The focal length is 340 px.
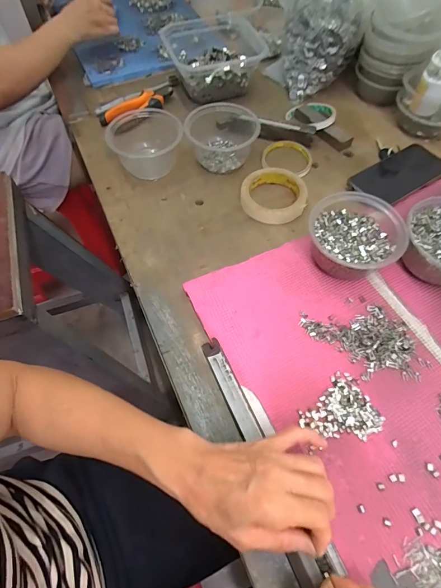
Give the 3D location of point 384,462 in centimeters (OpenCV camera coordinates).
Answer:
(16.2, 16.7, 33.3)

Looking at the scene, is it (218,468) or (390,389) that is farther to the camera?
(390,389)

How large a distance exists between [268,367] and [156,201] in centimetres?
30.2

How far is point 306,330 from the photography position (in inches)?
15.91

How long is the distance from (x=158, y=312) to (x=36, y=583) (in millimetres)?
280

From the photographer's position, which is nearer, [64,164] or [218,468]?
[218,468]

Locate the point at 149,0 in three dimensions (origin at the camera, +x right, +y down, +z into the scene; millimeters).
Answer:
(-181, -750, 861)

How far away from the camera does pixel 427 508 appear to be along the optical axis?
0.313 meters

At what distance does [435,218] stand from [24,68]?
0.736m

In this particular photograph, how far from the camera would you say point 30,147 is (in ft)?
2.658

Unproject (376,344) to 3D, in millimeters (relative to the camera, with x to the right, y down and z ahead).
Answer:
(181, 59, 389)

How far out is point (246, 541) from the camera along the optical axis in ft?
0.871

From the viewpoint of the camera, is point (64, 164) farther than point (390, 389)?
Yes

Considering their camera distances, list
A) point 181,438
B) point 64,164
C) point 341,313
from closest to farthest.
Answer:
point 181,438, point 341,313, point 64,164

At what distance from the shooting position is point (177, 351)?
0.403m

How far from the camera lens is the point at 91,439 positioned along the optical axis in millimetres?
309

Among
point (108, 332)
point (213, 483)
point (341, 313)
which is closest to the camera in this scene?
point (213, 483)

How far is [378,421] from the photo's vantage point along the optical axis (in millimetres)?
351

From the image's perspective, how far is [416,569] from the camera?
292mm

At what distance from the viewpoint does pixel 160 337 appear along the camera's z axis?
413 millimetres

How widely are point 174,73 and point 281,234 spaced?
43.3 centimetres

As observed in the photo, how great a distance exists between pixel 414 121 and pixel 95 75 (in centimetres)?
60.0

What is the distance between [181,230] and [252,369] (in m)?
0.232
